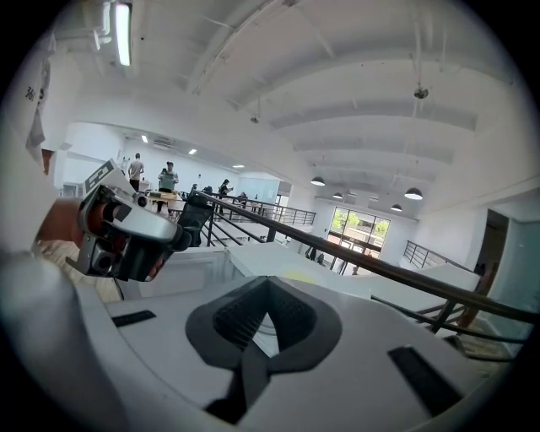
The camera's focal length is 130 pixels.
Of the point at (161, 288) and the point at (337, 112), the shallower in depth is the point at (161, 288).
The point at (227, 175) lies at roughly 582 cm from the camera.
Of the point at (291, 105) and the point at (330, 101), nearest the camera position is the point at (330, 101).
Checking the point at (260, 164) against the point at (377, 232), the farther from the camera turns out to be the point at (377, 232).
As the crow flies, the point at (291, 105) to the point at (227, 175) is 414 cm.
